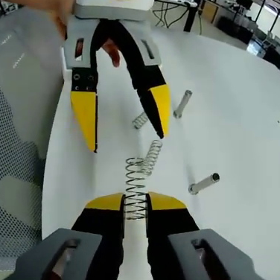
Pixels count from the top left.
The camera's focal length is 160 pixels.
How much distance lies between pixel (227, 122) and pixel (100, 111), point to point in centimetres?
roughly 25.3 cm
How far away does pixel (6, 108) sit from the point where this was shot in centimetres?
roughly 16.3 cm
What depth would a depth sensor at the camera report for pixel (171, 173) in centimetres?
roughly 21.9 cm
Let me know the depth of pixel (45, 207). (Unit: centimetres)
roughly 16.1 cm
If I'm looking through this camera, how far away is pixel (5, 73) in centimetres?
roughly 15.7 cm
